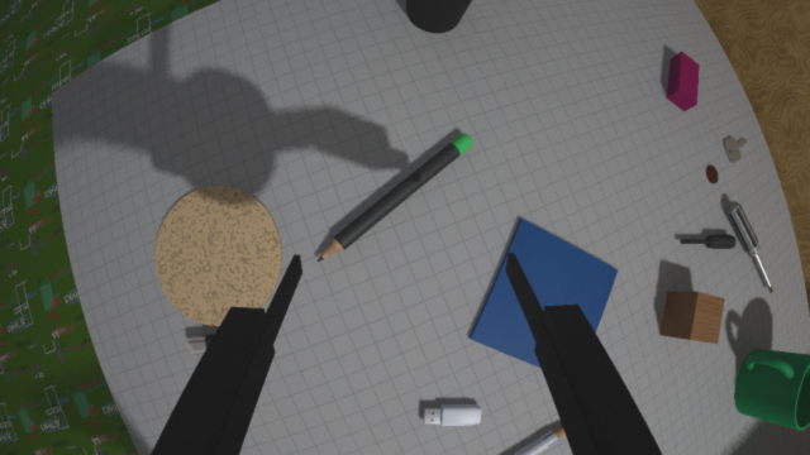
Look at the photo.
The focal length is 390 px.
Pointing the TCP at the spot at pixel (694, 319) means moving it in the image down.
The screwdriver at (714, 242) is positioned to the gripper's right.
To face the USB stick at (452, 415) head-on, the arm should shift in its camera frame down.
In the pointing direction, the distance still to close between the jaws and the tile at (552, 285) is 7.0 centimetres.
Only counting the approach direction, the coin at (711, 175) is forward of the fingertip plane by 13.8 centimetres.
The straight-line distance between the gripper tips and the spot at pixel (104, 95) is 30.2 centimetres.
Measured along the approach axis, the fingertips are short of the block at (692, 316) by 3.5 centimetres.
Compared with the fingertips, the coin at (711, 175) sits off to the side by 30.3 centimetres right.
